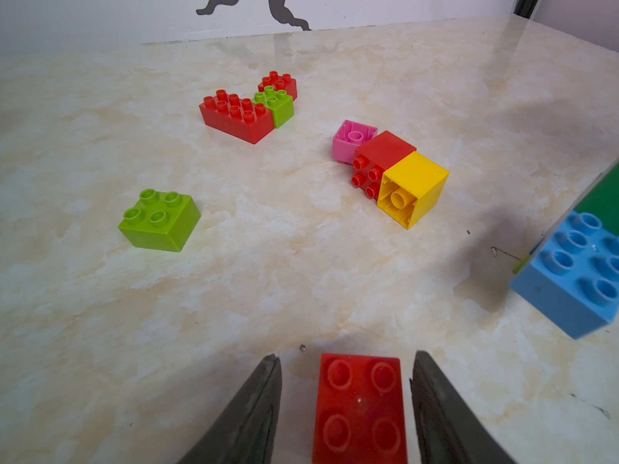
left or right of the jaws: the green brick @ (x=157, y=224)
left

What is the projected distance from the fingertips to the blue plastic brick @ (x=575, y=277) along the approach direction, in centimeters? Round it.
about 2 centimeters

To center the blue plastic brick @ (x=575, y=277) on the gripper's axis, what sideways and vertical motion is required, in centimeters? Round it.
right by 10 centimeters, up by 2 centimeters

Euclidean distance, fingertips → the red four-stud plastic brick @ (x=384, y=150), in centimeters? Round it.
about 15 centimeters

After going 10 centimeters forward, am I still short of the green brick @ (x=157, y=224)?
no

